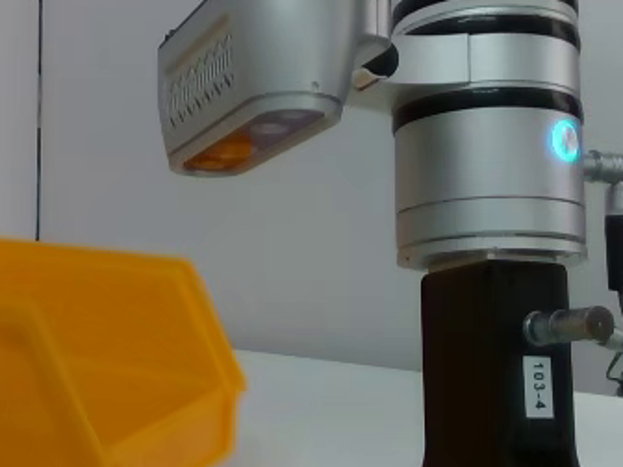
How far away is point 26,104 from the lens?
91.3 centimetres

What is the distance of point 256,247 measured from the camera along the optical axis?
90.6cm

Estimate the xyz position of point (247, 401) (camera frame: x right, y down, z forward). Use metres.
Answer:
(-0.042, 0.112, 0.751)

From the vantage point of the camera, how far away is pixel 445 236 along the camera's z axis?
1.137 feet

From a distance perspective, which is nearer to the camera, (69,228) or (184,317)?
(184,317)

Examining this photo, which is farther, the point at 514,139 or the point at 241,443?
the point at 241,443

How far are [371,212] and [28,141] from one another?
28.9 cm

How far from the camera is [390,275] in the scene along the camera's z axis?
0.885 meters

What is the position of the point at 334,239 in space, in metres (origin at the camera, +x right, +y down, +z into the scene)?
(0.018, 0.005, 0.891)

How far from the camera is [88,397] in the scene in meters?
0.586

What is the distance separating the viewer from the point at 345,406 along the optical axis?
2.478ft

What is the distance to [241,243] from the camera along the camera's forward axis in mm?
908

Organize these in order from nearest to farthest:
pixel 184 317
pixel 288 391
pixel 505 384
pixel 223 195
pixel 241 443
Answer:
1. pixel 505 384
2. pixel 184 317
3. pixel 241 443
4. pixel 288 391
5. pixel 223 195

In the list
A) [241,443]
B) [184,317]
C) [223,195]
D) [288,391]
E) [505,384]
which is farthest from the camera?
[223,195]

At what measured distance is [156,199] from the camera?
36.24 inches

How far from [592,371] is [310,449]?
1.671 meters

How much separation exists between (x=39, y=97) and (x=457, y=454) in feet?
2.217

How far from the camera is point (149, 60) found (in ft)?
2.983

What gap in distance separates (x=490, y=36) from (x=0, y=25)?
0.605m

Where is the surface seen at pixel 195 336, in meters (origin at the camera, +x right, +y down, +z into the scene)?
(-0.058, 0.052, 0.566)

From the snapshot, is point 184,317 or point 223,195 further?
point 223,195

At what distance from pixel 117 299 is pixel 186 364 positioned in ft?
0.165

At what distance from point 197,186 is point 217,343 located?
359 mm
